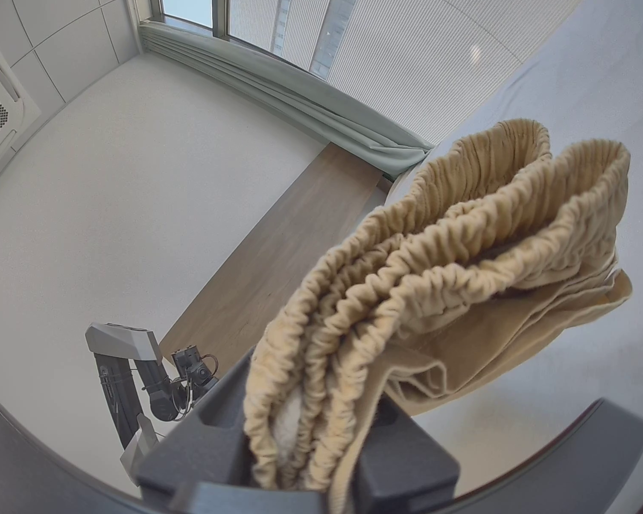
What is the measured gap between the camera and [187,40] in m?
0.905

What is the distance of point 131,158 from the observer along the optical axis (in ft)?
3.048

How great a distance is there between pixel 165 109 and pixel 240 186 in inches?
32.58

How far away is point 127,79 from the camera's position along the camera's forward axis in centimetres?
98.7

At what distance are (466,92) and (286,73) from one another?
946 mm

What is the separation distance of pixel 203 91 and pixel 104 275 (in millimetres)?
1342

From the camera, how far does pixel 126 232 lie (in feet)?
2.822

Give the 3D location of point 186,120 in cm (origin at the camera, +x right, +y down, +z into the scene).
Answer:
(-83.8, -85.3, 107.1)

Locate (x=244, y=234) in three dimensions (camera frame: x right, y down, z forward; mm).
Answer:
(-375, -105, 1040)

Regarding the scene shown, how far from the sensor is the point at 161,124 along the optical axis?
3.336 feet

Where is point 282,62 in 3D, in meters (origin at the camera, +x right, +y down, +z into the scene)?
(-0.206, -1.166, 1.014)

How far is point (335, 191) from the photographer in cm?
119.2

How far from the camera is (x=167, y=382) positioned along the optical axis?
34.4cm

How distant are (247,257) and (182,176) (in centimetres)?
59.9

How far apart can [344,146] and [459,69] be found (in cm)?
70.7

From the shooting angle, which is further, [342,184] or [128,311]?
[342,184]

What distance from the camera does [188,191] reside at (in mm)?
1004

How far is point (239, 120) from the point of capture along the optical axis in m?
1.170

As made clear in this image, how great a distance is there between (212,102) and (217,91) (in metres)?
0.118

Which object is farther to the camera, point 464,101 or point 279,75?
point 279,75

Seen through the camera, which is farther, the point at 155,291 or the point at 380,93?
the point at 380,93
